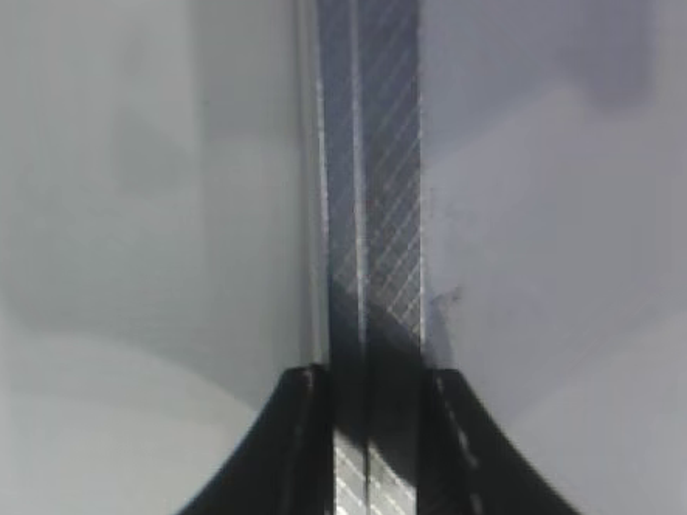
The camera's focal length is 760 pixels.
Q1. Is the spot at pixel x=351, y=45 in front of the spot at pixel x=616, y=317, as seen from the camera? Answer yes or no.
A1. Yes

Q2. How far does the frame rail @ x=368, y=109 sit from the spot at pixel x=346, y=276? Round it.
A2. 0.03 meters

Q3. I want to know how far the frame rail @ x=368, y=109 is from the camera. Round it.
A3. 0.12 meters

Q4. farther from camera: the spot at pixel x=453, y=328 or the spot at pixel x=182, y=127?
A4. The spot at pixel x=453, y=328

